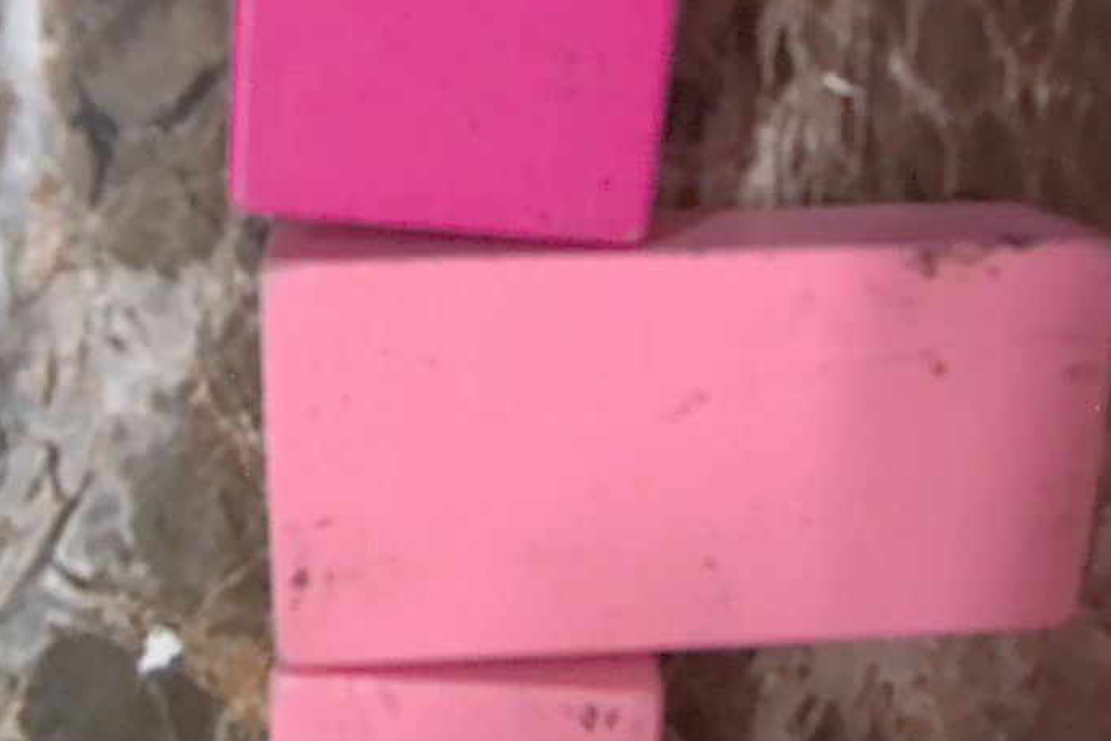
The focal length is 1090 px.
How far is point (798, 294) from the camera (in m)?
0.074
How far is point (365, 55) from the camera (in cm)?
7.0
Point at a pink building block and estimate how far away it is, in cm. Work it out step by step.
Position in the image: (750, 434)
Endpoints: (269, 448), (1100, 420)
Apparent size = √((1100 − 269)² + (448 − 420)²) = 831 px
Physical size ≈ 5.9 cm
Depth = focal length × physical size ÷ apparent size = 1090 × 5.9 ÷ 831 = 7.7 cm
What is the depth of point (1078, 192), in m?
0.090
